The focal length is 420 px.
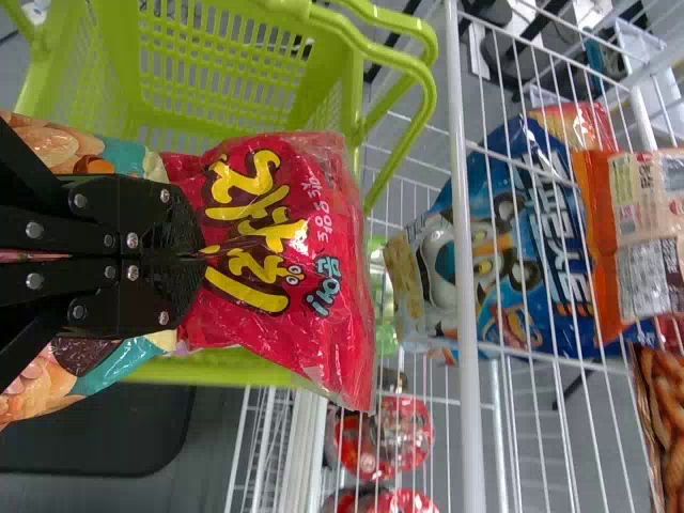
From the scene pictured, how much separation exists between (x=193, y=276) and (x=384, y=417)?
46.8 cm

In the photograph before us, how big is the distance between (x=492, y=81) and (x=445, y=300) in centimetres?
192.1

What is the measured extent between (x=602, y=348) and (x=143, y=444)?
68.5 cm

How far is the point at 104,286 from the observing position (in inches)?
4.79

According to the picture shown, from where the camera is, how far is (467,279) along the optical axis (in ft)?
0.916

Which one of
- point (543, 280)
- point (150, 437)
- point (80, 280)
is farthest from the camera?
point (150, 437)

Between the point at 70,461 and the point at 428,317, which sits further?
the point at 70,461

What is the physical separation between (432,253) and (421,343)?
0.374 ft

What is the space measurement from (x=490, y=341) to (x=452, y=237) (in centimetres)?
12.8

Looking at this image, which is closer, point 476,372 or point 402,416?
point 476,372

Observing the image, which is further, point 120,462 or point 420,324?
point 120,462

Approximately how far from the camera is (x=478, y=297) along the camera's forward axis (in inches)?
17.66

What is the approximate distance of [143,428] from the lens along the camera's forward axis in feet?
2.275

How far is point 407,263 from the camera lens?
540 millimetres

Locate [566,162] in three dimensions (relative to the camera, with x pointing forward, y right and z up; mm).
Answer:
(430, 226, 94)

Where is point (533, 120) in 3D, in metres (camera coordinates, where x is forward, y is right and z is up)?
(0.455, 0.203, 0.146)

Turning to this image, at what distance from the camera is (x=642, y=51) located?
162.5cm

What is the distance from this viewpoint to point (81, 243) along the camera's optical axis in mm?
113

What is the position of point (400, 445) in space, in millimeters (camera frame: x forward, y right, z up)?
(553, 70, -253)

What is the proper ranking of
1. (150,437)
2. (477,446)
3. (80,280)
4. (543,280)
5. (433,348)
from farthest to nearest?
(150,437)
(433,348)
(543,280)
(477,446)
(80,280)

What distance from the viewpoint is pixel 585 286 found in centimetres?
39.4

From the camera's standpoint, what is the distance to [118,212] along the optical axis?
0.413 feet

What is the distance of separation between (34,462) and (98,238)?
0.725m
